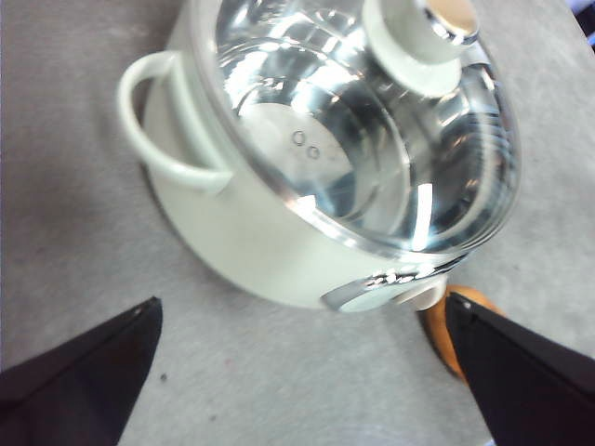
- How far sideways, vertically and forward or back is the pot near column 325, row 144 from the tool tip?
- Right 1 inch; up 0 inches; forward 11 inches
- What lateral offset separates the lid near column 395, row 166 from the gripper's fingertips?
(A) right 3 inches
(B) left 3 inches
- (A)
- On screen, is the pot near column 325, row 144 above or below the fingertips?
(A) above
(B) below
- (A)
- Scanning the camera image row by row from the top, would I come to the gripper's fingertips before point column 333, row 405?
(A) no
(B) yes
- (B)
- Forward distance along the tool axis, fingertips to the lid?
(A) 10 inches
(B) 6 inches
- (A)
